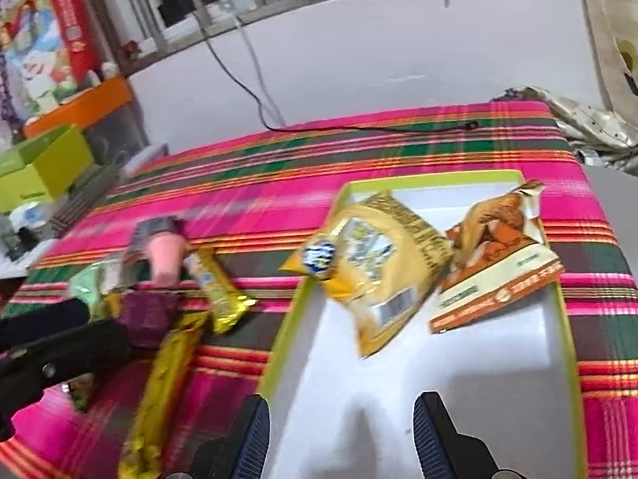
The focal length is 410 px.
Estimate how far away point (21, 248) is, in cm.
62.4
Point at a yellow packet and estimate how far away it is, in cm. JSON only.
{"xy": [141, 455], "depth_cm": 21.2}
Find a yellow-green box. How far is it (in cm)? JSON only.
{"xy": [42, 176], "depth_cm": 58.3}
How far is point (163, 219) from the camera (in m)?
0.422
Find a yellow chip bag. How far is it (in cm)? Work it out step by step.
Position in the image: (374, 256)
Endpoints: (328, 219), (416, 310)
Size in the image = sqrt((416 - 328)^2 + (310 - 219)^2) = 127 px
Real size ≈ 8.0 cm
Distance from the camera = focal length * real size / size in the image = 410 * 8.0 / 127 = 25.8 cm
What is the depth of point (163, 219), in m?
0.422
